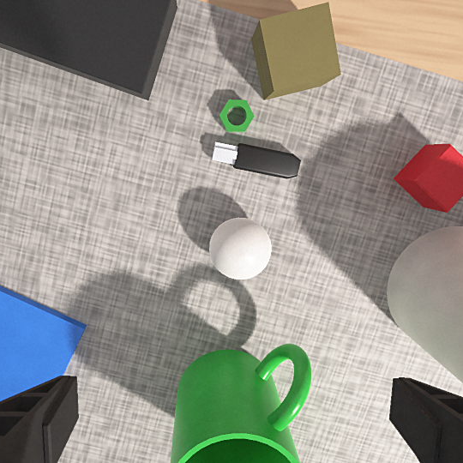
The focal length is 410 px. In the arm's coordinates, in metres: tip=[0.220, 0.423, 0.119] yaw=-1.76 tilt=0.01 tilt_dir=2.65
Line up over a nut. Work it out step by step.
Nut: pixel (243, 108)
Spot straight below the gripper: (215, 259)
Error right in the picture ≈ 0.017 m
Error up in the picture ≈ 0.092 m
Picture right, in the arm's axes = (cos(yaw), sin(yaw)) = (cos(-1.76), sin(-1.76)) = (-0.188, -0.982)
Picture up, in the arm's axes = (-sin(yaw), cos(yaw)) = (0.982, -0.188)
Move = error right × picture right + error up × picture up = 0.017 × (-0.188, -0.982) + 0.092 × (0.982, -0.188) = (0.087, -0.034) m
New position = tip + move = (0.220, 0.423) + (0.087, -0.034) = (0.307, 0.389) m
Length of the move = √(0.087² + (-0.034)²) = 0.093 m
Lined up already (within 0.02 m)? 0.093 ≥ 0.02, so no
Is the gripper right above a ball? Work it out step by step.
Ball: pixel (240, 248)
Spot straight below the gripper: (215, 259)
Error right in the picture ≈ 0.014 m
Error up in the picture ≈ 0.009 m
Picture right, in the arm's axes = (cos(yaw), sin(yaw)) = (cos(-1.76), sin(-1.76)) = (-0.188, -0.982)
Picture up, in the arm's axes = (-sin(yaw), cos(yaw)) = (0.982, -0.188)
Move = error right × picture right + error up × picture up = 0.014 × (-0.188, -0.982) + 0.009 × (0.982, -0.188) = (0.006, -0.015) m
New position = tip + move = (0.220, 0.423) + (0.006, -0.015) = (0.226, 0.408) m
Length of the move = √(0.006² + (-0.015)²) = 0.016 m
Lined up (within 0.02 m)? 0.016 < 0.02, so yes
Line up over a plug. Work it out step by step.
Plug: pixel (258, 159)
Spot straight below the gripper: (215, 259)
Error right in the picture ≈ 0.027 m
Error up in the picture ≈ 0.060 m
Picture right, in the arm's axes = (cos(yaw), sin(yaw)) = (cos(-1.76), sin(-1.76)) = (-0.188, -0.982)
Picture up, in the arm's axes = (-sin(yaw), cos(yaw)) = (0.982, -0.188)
Move = error right × picture right + error up × picture up = 0.027 × (-0.188, -0.982) + 0.060 × (0.982, -0.188) = (0.054, -0.038) m
New position = tip + move = (0.220, 0.423) + (0.054, -0.038) = (0.274, 0.385) m
Length of the move = √(0.054² + (-0.038)²) = 0.066 m
Lined up already (within 0.02 m)? 0.066 ≥ 0.02, so no
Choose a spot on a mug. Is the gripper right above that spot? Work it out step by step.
Mug: pixel (238, 408)
Spot straight below the gripper: (215, 259)
Error right in the picture ≈ 0.013 m
Error up in the picture ≈ -0.076 m
Picture right, in the arm's axes = (cos(yaw), sin(yaw)) = (cos(-1.76), sin(-1.76)) = (-0.188, -0.982)
Picture up, in the arm's axes = (-sin(yaw), cos(yaw)) = (0.982, -0.188)
Move = error right × picture right + error up × picture up = 0.013 × (-0.188, -0.982) + (-0.076) × (0.982, -0.188) = (-0.077, 0.002) m
New position = tip + move = (0.220, 0.423) + (-0.077, 0.002) = (0.143, 0.425) m
Length of the move = √((-0.077)² + 0.002²) = 0.077 m
Lined up (within 0.02 m)? 0.077 ≥ 0.02, so no
